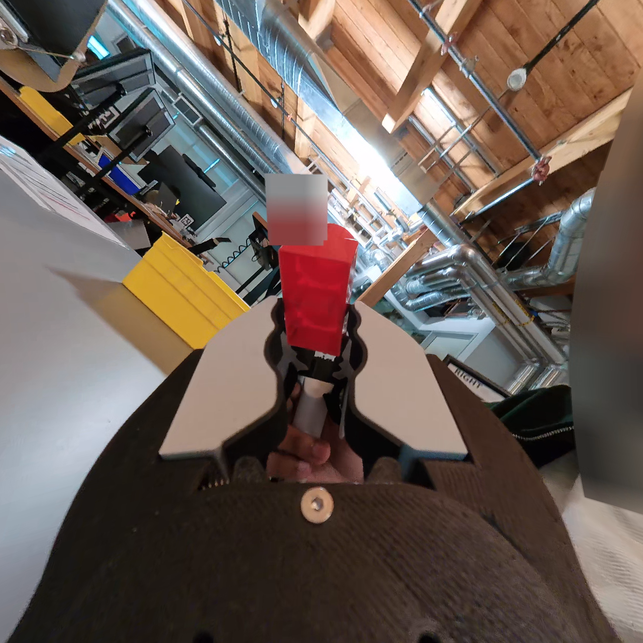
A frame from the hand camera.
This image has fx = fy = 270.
Question: depth check: the spot at (x=538, y=298) beyond the spot at (x=153, y=188)? Format: JSON
Answer: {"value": false}

Question: Which is the far one, the spot at (x=458, y=257) or the spot at (x=389, y=102)? Format: JSON
Answer: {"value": "spot at (x=389, y=102)"}

Question: Need depth of the spot at (x=307, y=71) from the camera. (in m) Format: JSON
Answer: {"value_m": 2.43}

Question: distance from camera to the spot at (x=332, y=80)? (in m) Format: JSON
Answer: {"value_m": 2.46}

Question: Depth estimate for the spot at (x=224, y=3), please. (in m) Format: JSON
Answer: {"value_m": 2.52}

Question: For the log: distance between the spot at (x=224, y=3) and the spot at (x=458, y=257)? (in m) Format: JSON
Answer: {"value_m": 3.24}

